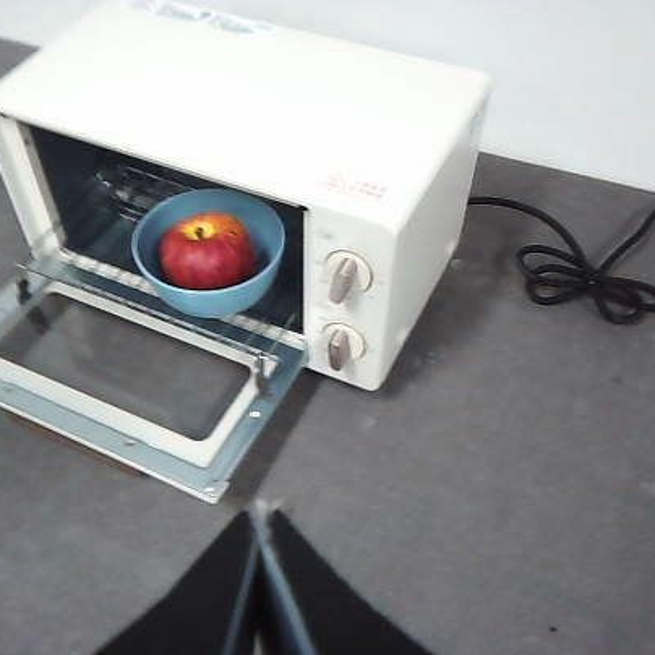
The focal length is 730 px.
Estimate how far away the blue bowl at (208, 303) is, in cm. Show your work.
Real size ≈ 11.6 cm
Edges: (133, 252), (281, 252)
Apparent size = 281 - 133 = 148 px
Depth = focal length × real size / apparent size = 730 × 11.6 / 148 = 57.2 cm
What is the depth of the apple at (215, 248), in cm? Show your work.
Real size ≈ 7.0 cm
Edges: (161, 259), (250, 242)
Apparent size = √((250 - 161)² + (259 - 242)²) = 91 px
Depth = focal length × real size / apparent size = 730 × 7.0 / 91 = 56.2 cm
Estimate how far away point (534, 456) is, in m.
0.600
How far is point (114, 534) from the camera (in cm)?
57.0
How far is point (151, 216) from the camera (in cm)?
59.1
